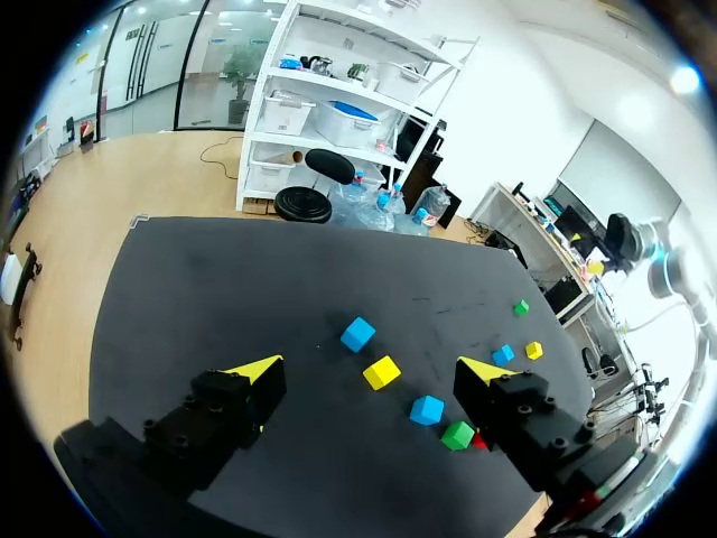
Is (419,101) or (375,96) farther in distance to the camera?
(419,101)

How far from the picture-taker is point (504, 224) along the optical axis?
2.974m

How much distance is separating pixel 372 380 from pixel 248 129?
137.6 centimetres

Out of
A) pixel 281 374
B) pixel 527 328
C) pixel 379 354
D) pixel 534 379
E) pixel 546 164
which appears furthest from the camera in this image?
pixel 546 164

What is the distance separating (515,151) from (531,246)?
1.281m

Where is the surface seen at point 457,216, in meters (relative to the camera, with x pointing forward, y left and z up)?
(2.758, -1.110, 0.715)

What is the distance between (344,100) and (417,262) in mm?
1546

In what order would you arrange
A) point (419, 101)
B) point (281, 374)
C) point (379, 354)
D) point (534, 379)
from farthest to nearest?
1. point (419, 101)
2. point (379, 354)
3. point (281, 374)
4. point (534, 379)

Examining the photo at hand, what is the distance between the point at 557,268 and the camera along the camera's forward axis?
7.538 ft

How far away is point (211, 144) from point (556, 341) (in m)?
3.137

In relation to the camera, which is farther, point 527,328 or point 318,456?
point 527,328

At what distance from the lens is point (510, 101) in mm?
1581

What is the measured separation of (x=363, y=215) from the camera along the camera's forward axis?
1.274 meters

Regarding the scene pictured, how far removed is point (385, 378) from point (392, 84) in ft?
4.930

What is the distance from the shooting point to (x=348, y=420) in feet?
0.773

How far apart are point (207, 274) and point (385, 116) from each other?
187.9 centimetres

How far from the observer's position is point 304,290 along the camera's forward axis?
0.334 metres

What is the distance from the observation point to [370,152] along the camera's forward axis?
1417 millimetres

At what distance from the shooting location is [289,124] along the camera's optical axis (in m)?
1.106

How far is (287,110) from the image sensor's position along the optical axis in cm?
101.8

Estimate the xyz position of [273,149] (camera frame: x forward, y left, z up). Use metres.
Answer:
(1.286, 0.616, 0.804)

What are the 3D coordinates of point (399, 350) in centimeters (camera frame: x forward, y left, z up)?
(33.3, -4.5, -11.2)

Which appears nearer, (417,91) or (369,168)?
(417,91)
